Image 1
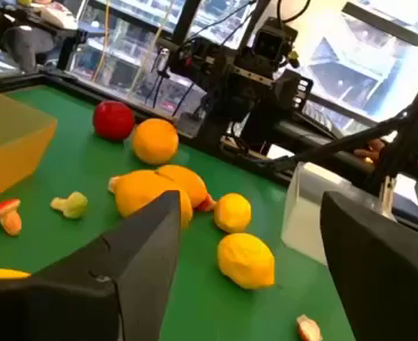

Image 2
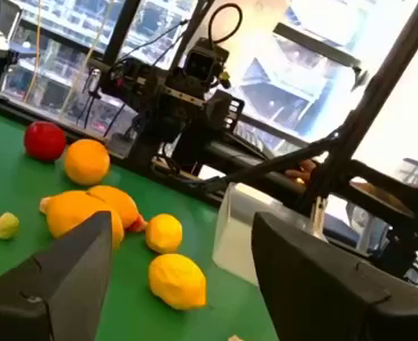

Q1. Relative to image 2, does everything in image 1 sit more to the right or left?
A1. right

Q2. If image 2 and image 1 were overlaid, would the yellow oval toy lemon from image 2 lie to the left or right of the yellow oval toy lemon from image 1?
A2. left

